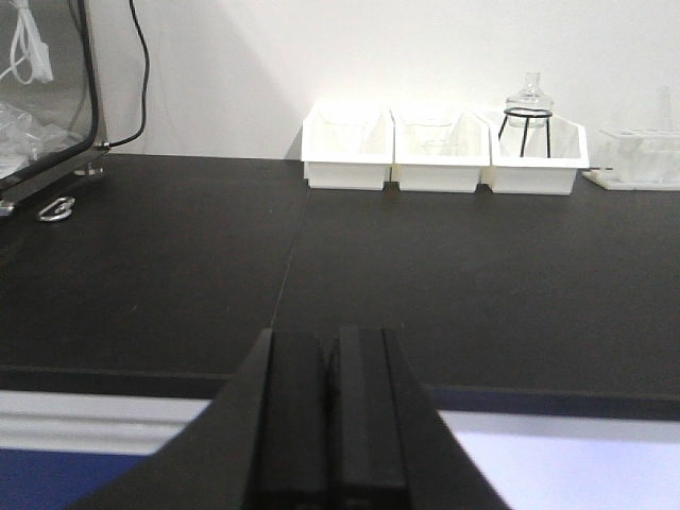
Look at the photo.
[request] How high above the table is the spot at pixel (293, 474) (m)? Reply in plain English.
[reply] It's 0.206 m up.
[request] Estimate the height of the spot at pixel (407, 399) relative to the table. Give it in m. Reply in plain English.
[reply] It's 0.207 m up.
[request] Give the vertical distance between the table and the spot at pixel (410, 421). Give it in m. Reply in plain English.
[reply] It's 0.208 m up.
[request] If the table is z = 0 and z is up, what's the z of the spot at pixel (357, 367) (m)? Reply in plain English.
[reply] Its height is 0.207 m.
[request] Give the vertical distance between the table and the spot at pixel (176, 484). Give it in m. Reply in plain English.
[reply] It's 0.211 m up.
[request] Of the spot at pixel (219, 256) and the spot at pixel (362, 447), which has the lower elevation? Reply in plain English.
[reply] The spot at pixel (219, 256) is lower.
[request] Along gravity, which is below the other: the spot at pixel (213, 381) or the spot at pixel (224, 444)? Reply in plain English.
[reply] It's the spot at pixel (213, 381).
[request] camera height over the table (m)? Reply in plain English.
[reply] The camera is at 0.267 m.
